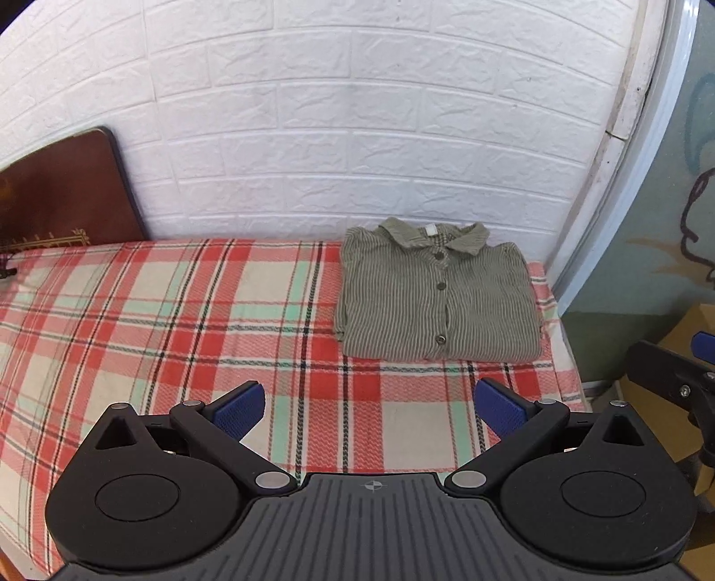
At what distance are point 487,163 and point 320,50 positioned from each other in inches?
11.47

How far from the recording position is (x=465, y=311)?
406 mm

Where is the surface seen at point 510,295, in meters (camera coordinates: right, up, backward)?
(0.189, 0.010, -0.426)

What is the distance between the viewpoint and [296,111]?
1.341ft

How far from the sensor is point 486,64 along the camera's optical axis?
34.0cm

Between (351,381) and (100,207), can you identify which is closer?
(351,381)

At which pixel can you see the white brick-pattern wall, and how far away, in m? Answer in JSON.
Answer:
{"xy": [358, 134], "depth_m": 0.436}

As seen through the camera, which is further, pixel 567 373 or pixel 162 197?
pixel 162 197

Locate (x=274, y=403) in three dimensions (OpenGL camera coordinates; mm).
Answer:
(-110, -116, -362)

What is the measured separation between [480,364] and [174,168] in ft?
1.850

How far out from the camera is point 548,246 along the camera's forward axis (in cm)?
56.1

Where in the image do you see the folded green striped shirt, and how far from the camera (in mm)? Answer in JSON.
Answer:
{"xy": [436, 295], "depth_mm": 421}

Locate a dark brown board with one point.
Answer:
(67, 192)

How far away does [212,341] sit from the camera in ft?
1.333

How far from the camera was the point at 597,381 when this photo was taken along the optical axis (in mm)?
941

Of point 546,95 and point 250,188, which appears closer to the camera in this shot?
point 546,95

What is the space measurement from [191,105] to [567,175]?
1.959ft

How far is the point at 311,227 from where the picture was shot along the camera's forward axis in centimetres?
56.7

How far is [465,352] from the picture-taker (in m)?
0.390

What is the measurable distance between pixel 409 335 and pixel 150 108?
523 millimetres
